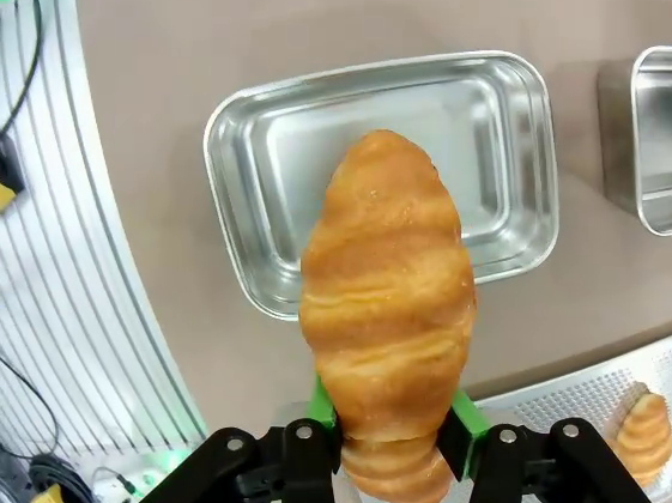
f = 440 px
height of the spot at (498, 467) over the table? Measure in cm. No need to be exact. 21 cm
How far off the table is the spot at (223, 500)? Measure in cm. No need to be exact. 21 cm
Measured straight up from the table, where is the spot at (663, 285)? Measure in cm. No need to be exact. 0 cm
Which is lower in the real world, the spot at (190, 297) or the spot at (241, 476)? the spot at (190, 297)
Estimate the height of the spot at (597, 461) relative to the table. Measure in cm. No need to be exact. 22 cm
